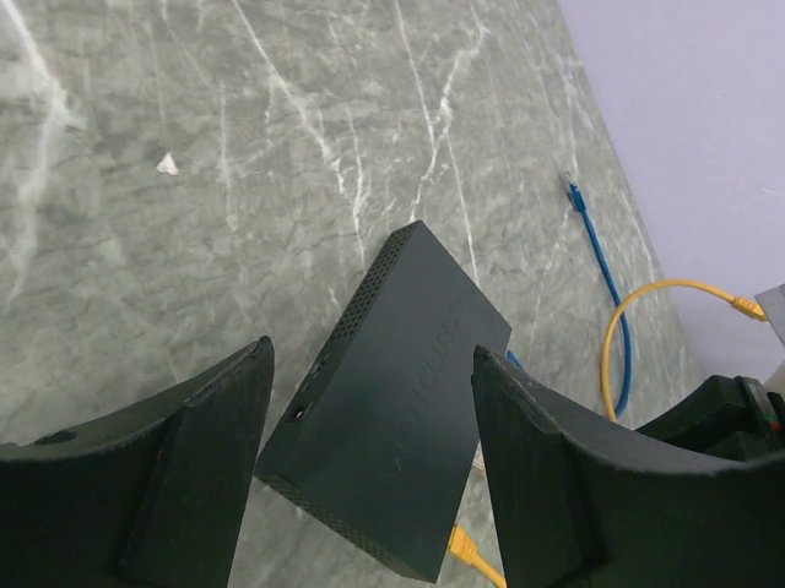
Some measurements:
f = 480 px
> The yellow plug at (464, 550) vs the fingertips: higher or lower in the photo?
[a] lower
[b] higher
a
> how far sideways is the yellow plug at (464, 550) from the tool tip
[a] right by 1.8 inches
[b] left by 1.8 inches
a
